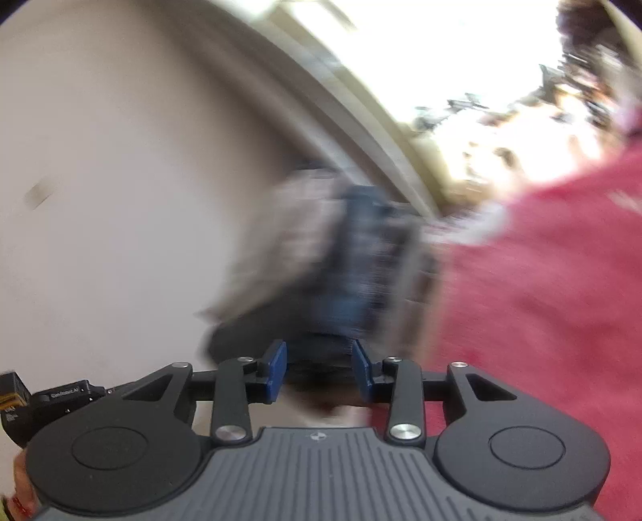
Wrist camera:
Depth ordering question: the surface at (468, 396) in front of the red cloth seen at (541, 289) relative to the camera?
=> Yep
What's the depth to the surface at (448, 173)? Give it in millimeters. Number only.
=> 1714
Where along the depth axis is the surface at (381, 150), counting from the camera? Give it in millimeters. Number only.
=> 1234
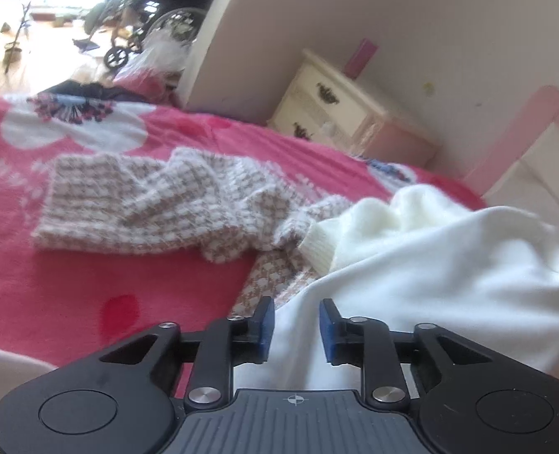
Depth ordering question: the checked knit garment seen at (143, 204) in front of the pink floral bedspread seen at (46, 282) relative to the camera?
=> Nope
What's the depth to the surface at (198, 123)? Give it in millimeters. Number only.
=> 414
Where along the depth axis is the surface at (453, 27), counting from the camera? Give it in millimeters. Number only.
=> 949
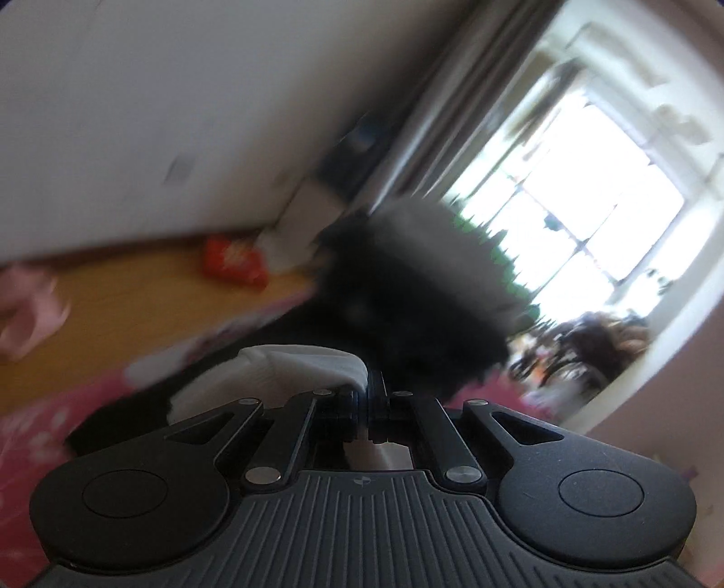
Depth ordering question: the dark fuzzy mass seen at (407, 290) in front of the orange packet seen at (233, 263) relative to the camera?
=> Yep
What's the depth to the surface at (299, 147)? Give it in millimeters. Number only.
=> 1204
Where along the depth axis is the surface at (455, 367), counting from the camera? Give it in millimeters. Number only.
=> 363
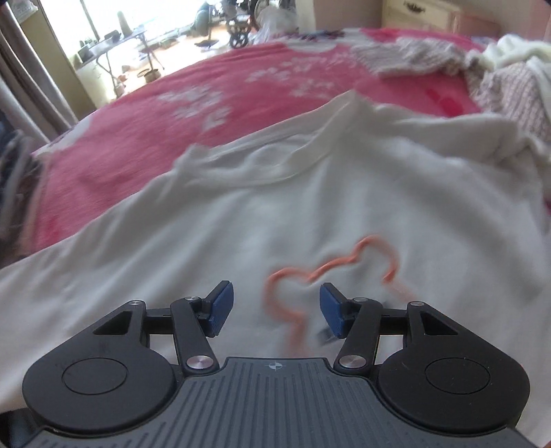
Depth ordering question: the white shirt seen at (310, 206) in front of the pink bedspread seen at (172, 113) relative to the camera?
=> Yep
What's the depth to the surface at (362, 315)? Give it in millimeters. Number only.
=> 86
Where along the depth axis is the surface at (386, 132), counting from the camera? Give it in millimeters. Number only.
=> 260
